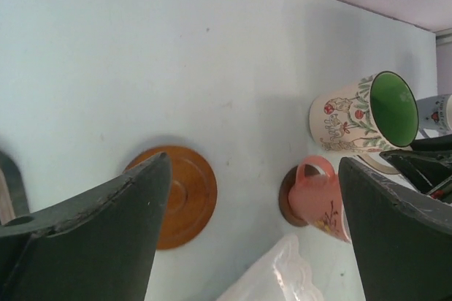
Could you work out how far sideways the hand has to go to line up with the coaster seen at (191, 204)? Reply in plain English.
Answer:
Seen from the wrist camera, the coaster seen at (191, 204) is offset from the fingertips by 7.0cm to the left.
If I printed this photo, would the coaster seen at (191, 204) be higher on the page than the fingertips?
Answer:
No.
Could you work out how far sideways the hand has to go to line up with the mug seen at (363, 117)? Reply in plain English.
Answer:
Seen from the wrist camera, the mug seen at (363, 117) is offset from the fingertips by 13.4cm to the right.
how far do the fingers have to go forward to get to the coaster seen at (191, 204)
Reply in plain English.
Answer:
In the gripper's forward direction, the gap from the tips to the coaster seen at (191, 204) measures 7.3cm.
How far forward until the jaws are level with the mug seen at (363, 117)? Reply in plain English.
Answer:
Only counting the approach direction, the mug seen at (363, 117) is forward of the fingertip plane by 17.2cm.
